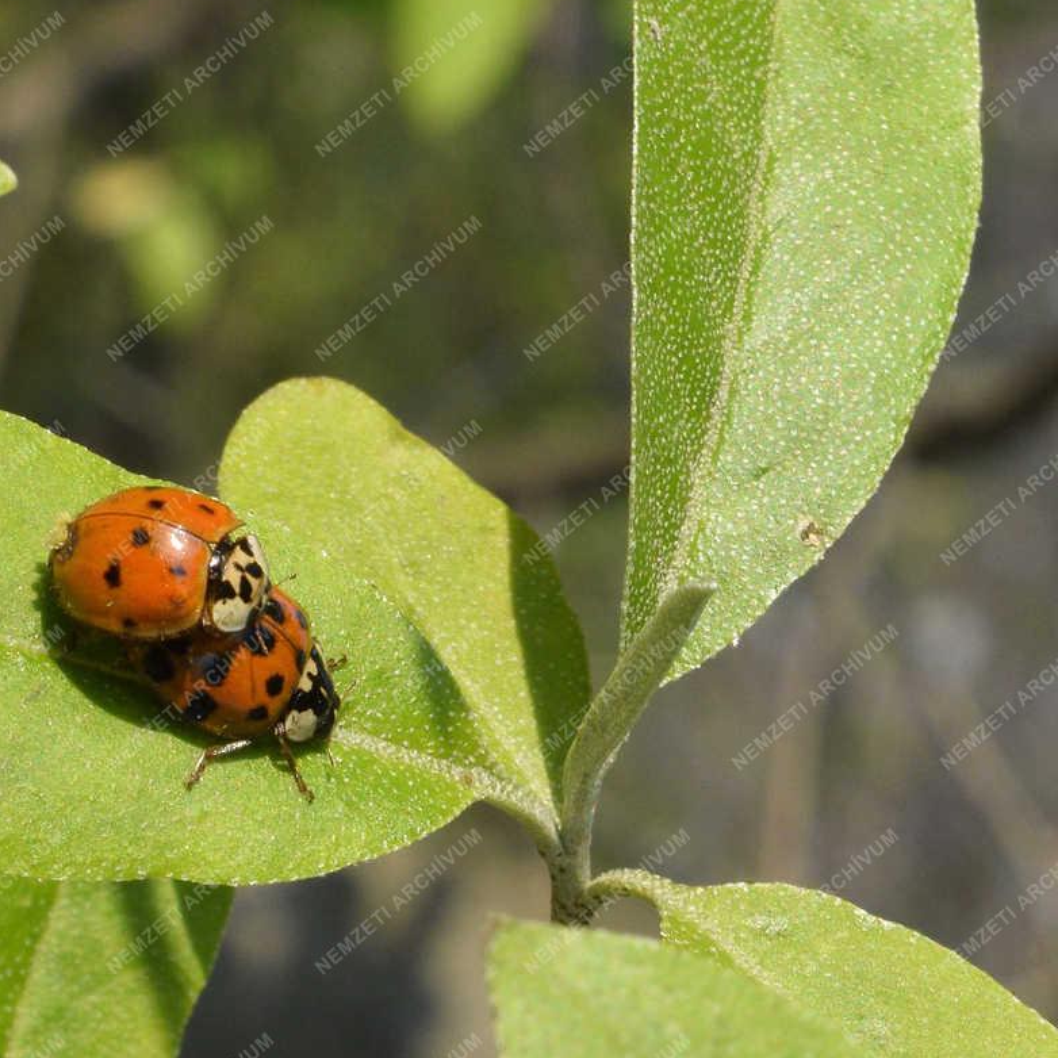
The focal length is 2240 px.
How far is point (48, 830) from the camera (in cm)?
6.0
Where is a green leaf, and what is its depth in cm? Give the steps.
Location: (416, 595)
Opposite edges: (269, 391), (552, 820)
Span in pixels = sqrt((552 - 269)^2 + (820 - 391)^2) = 514 px
Actual span: about 1.6 cm
Depth = focal length * actual span / span in pixels = 2240 * 1.6 / 514 = 7.0 cm
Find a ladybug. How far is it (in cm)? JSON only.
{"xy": [158, 566], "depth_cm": 6.9}
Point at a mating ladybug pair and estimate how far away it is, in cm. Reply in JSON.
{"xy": [198, 616], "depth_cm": 7.1}
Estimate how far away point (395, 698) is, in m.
0.066
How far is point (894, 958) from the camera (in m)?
0.064
